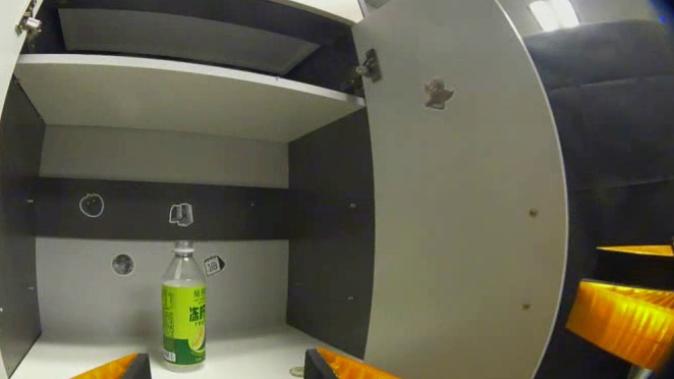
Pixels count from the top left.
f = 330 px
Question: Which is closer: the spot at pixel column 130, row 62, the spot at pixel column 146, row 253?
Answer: spot at pixel column 130, row 62

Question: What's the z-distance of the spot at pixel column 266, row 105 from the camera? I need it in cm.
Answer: 48

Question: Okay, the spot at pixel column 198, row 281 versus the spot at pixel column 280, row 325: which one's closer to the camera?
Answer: spot at pixel column 198, row 281

